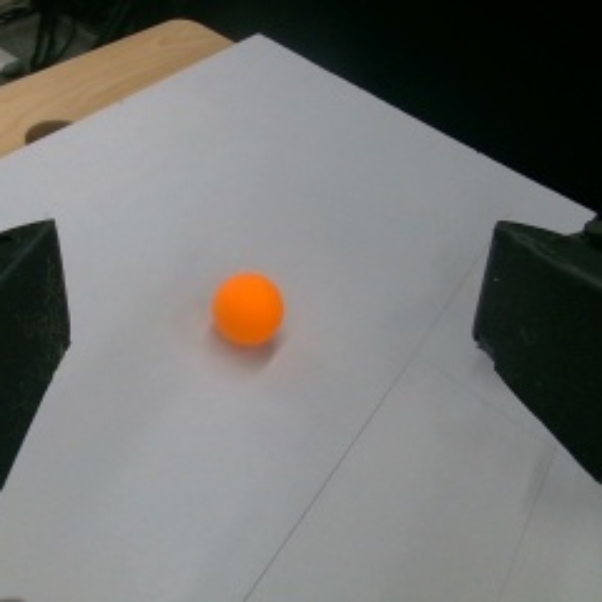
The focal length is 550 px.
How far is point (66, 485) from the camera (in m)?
0.251
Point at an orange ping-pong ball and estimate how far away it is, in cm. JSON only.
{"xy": [247, 304], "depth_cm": 29.0}
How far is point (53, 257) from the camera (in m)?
0.100
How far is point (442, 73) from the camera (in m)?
1.004
